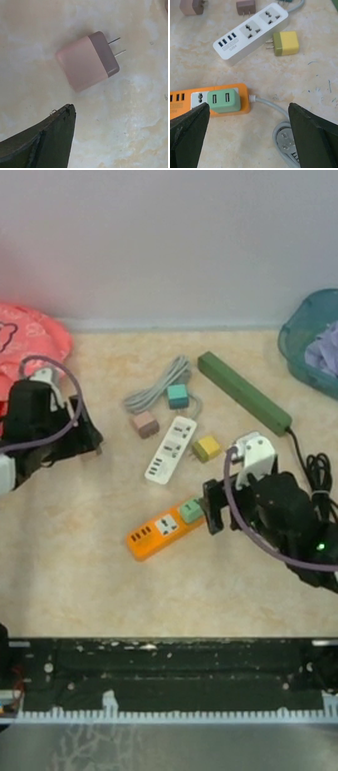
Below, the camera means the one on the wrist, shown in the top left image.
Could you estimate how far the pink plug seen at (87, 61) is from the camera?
approximately 0.199 m

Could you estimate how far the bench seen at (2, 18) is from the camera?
approximately 0.208 m

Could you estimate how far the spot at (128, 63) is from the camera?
approximately 0.232 m

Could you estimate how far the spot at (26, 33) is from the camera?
approximately 0.213 m

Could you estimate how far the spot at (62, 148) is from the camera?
approximately 0.126 m

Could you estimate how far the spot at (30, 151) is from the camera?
approximately 0.085 m

